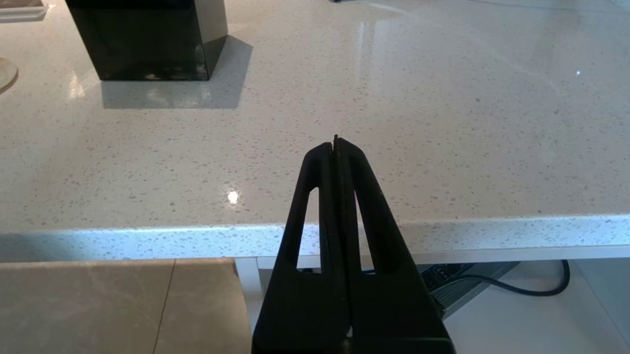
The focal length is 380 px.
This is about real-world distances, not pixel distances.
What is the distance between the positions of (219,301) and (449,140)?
0.925m

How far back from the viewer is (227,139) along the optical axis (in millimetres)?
330

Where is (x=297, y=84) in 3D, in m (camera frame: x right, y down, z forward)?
(-0.018, -0.097, 0.391)

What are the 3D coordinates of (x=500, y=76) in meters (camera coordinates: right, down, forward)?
(0.194, -0.106, 0.397)

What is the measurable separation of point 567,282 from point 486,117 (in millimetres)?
898

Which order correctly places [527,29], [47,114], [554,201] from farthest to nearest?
[527,29], [47,114], [554,201]

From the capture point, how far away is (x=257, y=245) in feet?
0.895

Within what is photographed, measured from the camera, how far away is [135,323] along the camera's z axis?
3.358 feet

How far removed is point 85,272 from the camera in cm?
121.0

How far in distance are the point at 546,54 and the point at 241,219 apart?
39.8 cm

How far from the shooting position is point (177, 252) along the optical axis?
27.8 centimetres

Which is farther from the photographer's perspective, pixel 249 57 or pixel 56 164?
pixel 249 57

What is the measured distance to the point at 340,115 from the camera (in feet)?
1.154

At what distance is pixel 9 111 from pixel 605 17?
0.734 meters

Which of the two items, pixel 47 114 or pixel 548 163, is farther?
pixel 47 114

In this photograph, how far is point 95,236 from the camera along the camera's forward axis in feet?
0.870

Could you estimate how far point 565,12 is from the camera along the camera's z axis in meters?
0.524

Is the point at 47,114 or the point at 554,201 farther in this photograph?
the point at 47,114

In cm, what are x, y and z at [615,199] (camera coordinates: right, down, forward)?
(22.0, 1.6, 28.0)

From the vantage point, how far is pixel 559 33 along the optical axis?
0.477 m

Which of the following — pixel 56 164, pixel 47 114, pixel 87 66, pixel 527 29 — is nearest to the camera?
pixel 56 164

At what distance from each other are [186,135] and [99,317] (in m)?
0.952

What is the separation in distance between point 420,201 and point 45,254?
28.0cm
